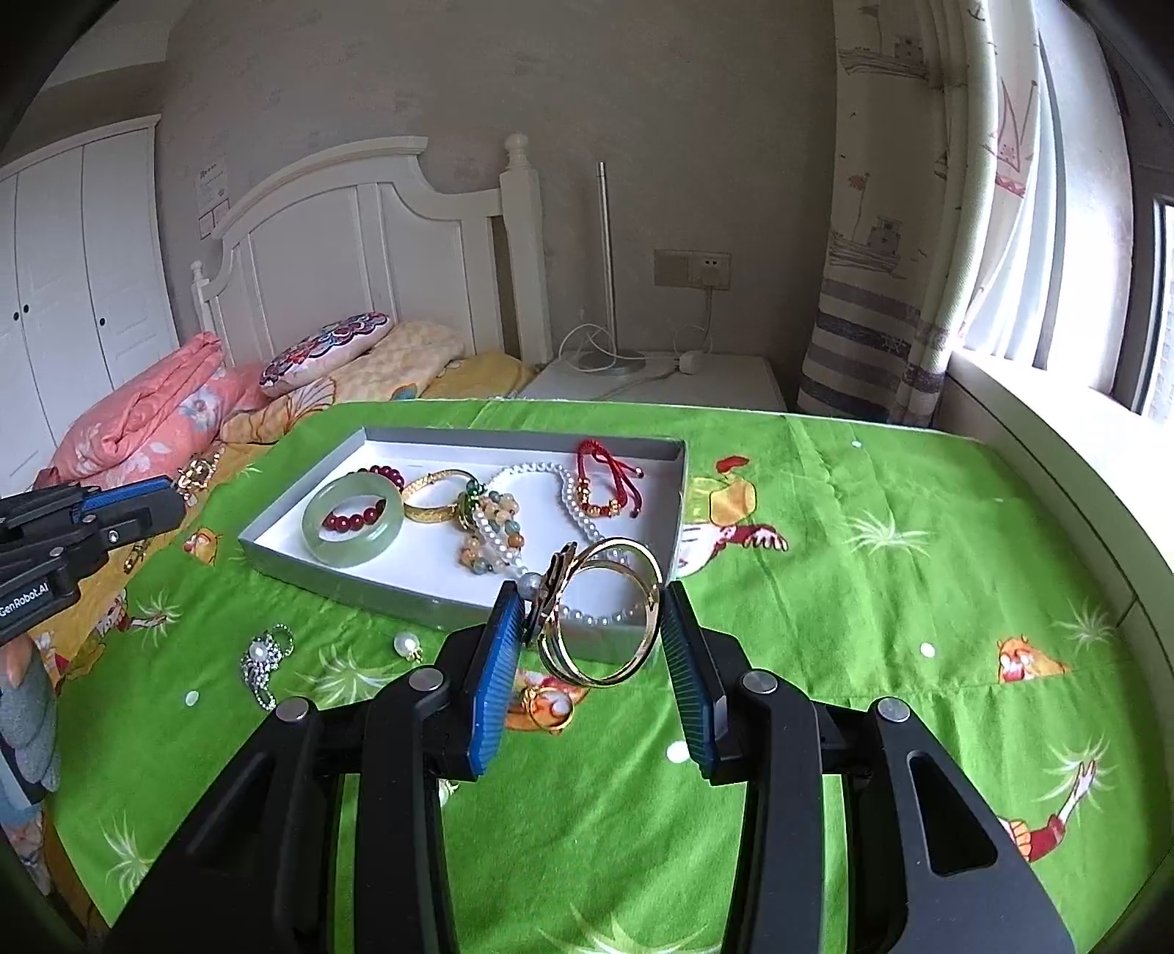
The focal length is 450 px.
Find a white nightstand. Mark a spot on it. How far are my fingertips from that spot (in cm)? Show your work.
Where the fingertips would meet: at (594, 610), depth ~ 12.9 cm
White nightstand: at (743, 382), depth ~ 86.6 cm
Forward = object depth - fingertip depth = 86.6 - 12.9 = 73.7 cm
Right of the fingertips ~ 31.0 cm
Down from the fingertips ~ -24.6 cm
Distance = sqrt(forward**2 + right**2 + down**2) = sqrt(73.7**2 + 31.0**2 + (-24.6)**2) = 83.7 cm
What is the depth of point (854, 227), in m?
0.549
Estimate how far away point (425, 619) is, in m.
0.219
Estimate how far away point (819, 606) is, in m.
0.216
